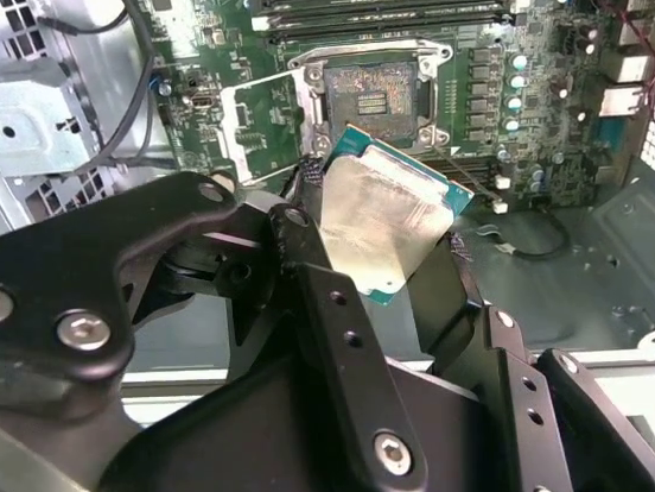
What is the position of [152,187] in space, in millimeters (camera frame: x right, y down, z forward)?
(-35, -12, 96)

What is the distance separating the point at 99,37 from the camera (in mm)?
309

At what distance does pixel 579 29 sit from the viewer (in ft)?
0.897

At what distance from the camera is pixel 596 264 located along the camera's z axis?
11.25 inches

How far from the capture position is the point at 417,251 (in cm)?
15.1

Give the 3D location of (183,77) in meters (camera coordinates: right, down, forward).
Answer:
(-0.093, -0.109, 0.307)

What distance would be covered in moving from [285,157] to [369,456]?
293 millimetres

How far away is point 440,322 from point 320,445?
0.073 meters

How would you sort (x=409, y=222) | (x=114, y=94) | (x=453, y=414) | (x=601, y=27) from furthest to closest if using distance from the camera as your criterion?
(x=114, y=94) > (x=601, y=27) > (x=409, y=222) > (x=453, y=414)

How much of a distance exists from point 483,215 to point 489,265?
54 millimetres

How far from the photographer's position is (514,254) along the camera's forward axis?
31.6 cm

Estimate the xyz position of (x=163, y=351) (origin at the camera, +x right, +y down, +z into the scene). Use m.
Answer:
(-0.091, 0.059, 0.264)

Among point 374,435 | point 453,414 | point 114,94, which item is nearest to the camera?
point 374,435

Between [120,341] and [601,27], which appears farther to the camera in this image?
[601,27]

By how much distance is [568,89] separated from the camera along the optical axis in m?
0.292

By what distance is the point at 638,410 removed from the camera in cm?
24.6

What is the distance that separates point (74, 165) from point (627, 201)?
31.8cm

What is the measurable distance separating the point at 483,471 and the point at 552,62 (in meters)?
0.286

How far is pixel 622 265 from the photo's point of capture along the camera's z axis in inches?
10.30

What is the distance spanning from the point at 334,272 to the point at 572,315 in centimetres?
22.0

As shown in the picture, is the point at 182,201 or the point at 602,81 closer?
the point at 182,201

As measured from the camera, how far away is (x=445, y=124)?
1.033 feet

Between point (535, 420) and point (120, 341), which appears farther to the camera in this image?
point (535, 420)
